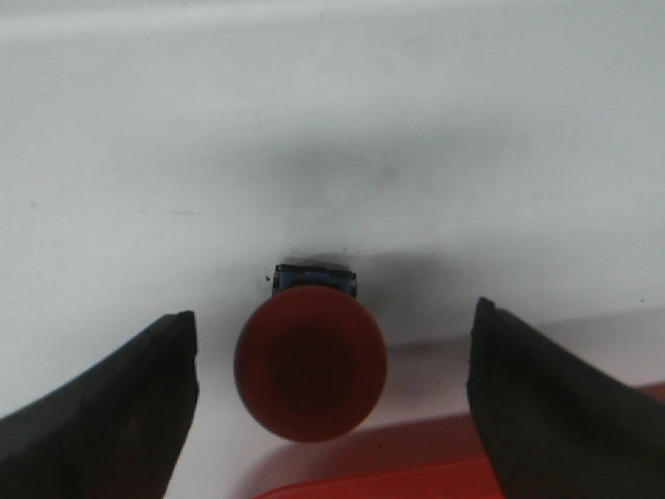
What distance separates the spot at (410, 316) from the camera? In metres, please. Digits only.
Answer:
0.203
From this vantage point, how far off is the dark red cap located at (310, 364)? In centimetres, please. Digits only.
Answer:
12.9
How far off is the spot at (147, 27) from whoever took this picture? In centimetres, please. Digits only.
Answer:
19.8
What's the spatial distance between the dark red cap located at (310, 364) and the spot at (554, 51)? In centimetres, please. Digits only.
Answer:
16.3
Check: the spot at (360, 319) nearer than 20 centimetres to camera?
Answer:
Yes.
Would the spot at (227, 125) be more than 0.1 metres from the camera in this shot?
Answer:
Yes.
